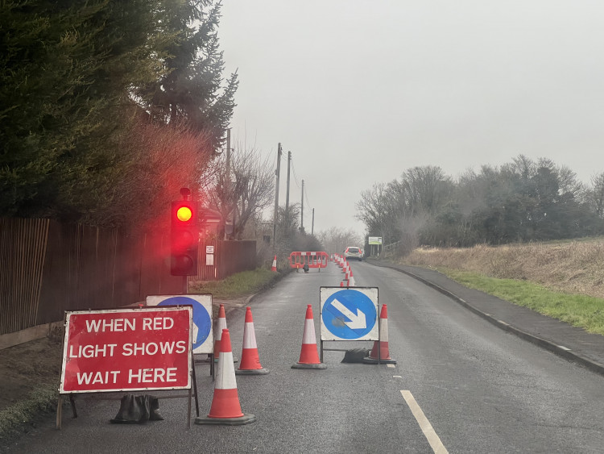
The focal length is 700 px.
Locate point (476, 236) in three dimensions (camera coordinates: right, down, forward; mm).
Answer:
(15252, 845, 61312)

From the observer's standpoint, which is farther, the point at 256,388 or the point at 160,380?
the point at 256,388

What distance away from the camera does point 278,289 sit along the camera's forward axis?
27.9 metres

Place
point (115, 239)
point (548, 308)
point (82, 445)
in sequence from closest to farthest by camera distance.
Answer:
point (82, 445), point (115, 239), point (548, 308)

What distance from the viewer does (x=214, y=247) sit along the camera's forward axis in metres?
27.8

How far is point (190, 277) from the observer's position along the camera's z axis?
1035 inches

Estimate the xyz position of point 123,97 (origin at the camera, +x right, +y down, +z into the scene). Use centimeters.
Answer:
(-272, -198, 1070)

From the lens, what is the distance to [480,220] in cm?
6075

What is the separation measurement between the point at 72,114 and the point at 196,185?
856 cm

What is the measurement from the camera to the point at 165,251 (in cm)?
1888

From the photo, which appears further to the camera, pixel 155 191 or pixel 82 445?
pixel 155 191

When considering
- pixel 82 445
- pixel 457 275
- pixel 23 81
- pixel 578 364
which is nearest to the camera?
pixel 82 445

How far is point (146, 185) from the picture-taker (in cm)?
1422

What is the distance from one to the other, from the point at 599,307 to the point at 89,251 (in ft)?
40.9

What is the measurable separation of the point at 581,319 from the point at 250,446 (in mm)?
12120

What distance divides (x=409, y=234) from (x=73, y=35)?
2666 inches

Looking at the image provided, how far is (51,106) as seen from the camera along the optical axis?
8328 millimetres

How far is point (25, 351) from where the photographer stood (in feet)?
30.8

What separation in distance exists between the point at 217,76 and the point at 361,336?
18243mm

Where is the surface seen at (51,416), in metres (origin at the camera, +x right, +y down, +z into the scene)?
(-2.53, 1.92, 7.09)

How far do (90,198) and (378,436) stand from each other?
21.2 feet

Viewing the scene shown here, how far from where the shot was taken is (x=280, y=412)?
714 cm

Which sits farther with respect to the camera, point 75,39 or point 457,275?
point 457,275
